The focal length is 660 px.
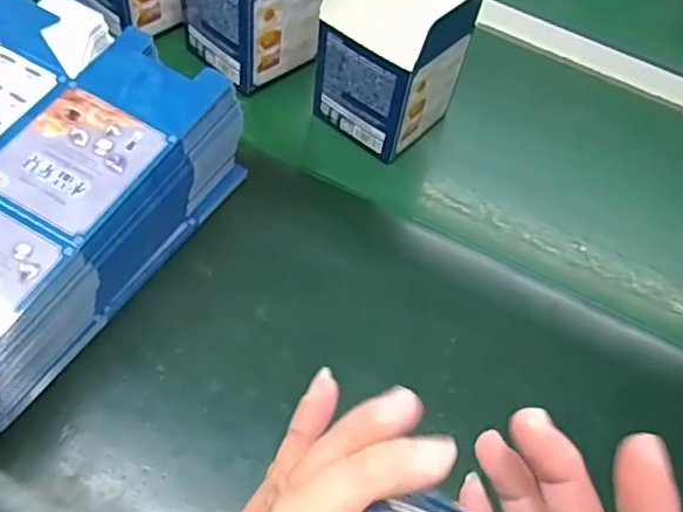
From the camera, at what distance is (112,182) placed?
0.378 meters

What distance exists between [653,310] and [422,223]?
0.177 metres

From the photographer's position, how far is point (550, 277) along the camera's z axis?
474 mm

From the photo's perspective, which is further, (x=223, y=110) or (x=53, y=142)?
(x=223, y=110)

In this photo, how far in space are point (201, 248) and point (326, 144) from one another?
0.446 feet

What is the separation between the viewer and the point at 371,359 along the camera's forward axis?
0.426 meters

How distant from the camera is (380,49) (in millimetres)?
453

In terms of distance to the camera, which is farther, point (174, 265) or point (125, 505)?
point (174, 265)

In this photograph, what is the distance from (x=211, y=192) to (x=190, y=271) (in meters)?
0.060

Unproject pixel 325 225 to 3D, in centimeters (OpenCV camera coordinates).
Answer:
(-1.1, -2.3, 49.1)

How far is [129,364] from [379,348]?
0.520 ft

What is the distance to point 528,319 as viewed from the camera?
451mm

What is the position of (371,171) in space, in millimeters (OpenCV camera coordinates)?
(24, -66, 518)

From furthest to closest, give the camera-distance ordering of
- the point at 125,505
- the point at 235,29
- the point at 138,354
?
1. the point at 235,29
2. the point at 138,354
3. the point at 125,505

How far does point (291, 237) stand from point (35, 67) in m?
0.196

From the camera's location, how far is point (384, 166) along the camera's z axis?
20.47 inches

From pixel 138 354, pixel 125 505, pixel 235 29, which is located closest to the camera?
pixel 125 505

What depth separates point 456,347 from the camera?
0.439 meters

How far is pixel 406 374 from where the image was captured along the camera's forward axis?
1.399ft

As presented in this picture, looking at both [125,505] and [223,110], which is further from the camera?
[223,110]

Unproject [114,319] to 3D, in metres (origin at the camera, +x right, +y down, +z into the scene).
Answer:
(-0.146, 0.041, 0.428)

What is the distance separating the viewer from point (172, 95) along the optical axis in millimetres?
412

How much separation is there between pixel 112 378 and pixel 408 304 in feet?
0.642
